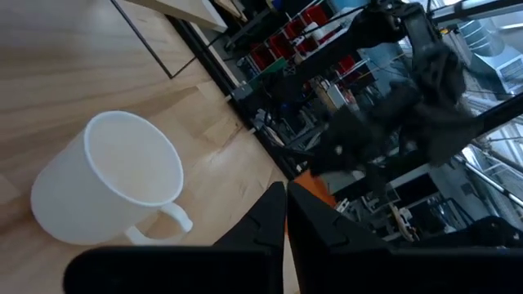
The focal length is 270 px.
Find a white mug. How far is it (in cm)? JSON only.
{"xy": [75, 193], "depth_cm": 17.9}
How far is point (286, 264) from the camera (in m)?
0.49
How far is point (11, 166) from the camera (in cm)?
21.4
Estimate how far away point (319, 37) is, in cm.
228.1
